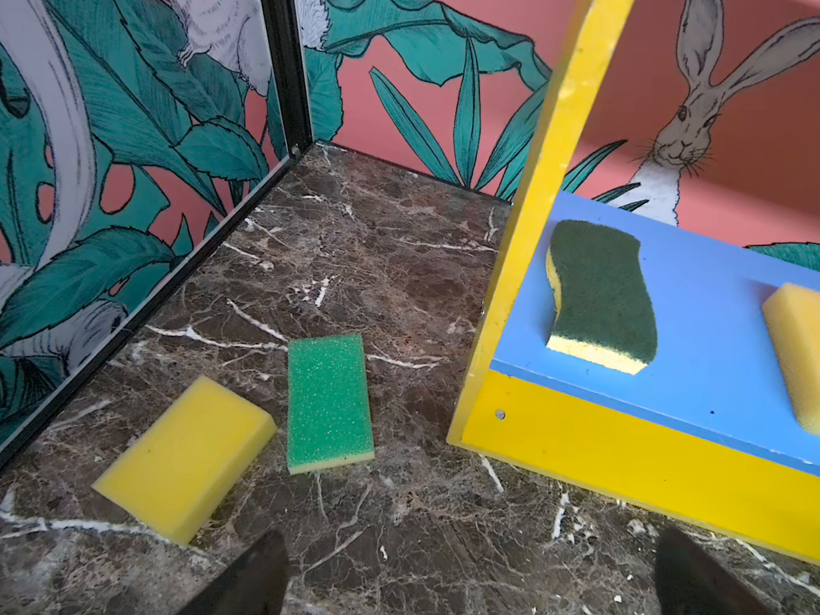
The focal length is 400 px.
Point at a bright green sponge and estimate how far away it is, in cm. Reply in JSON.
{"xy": [329, 402], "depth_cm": 35.5}
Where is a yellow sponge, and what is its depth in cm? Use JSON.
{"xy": [186, 456], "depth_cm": 30.1}
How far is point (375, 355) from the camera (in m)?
0.41
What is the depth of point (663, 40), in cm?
45.5
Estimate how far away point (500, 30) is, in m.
0.48
